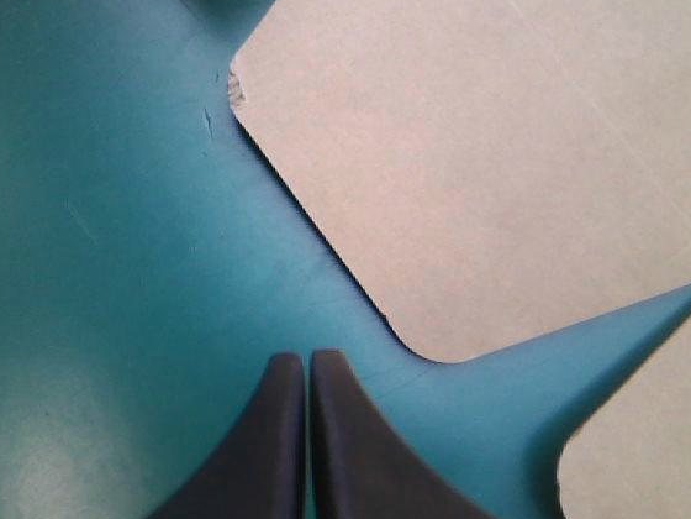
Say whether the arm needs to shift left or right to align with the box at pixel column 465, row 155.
Right

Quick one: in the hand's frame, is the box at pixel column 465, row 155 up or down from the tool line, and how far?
Up 24 mm

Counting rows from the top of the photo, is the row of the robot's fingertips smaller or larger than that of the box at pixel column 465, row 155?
Larger

